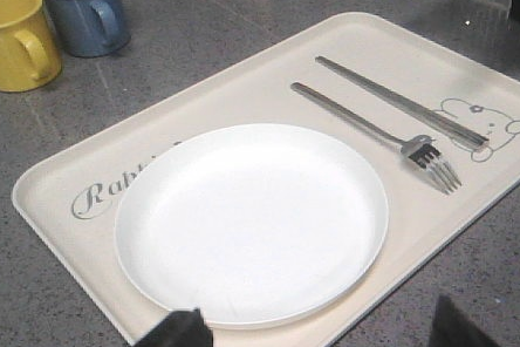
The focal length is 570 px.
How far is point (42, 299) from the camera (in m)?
0.368
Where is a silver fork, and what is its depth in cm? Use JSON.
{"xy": [416, 149], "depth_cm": 43.7}
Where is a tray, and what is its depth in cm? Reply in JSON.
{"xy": [67, 196], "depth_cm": 42.9}
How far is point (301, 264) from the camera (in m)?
0.377
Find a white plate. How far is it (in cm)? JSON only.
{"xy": [252, 223], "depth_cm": 40.3}
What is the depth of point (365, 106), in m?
0.499
